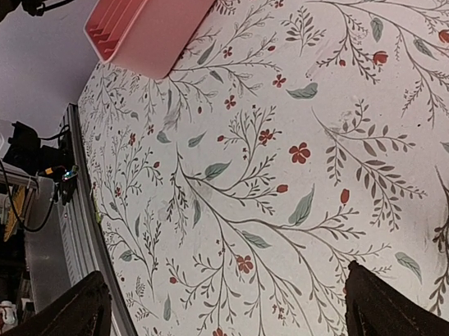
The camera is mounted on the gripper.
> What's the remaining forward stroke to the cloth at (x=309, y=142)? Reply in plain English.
Counting only the direction the gripper points, the cloth at (x=309, y=142) is ahead of the jaw tips by 118 mm.
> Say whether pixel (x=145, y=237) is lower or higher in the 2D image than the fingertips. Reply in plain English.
Pixel (x=145, y=237) is higher in the 2D image.
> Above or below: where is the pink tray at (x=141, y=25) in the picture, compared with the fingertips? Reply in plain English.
In the picture, the pink tray at (x=141, y=25) is above the fingertips.
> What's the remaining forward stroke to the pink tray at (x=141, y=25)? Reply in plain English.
Counting only the direction the gripper points, the pink tray at (x=141, y=25) is ahead of the jaw tips by 263 mm.
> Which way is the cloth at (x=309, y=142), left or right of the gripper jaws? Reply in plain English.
With the gripper as reference, the cloth at (x=309, y=142) sits to the right.
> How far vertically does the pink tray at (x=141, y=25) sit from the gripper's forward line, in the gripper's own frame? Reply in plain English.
According to the wrist camera, the pink tray at (x=141, y=25) sits relative to the claw's center line at 86 mm up.
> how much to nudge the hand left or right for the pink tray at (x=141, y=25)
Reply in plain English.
Centering the tool tip on the pink tray at (x=141, y=25) calls for a sideways translation of 95 mm to the left.
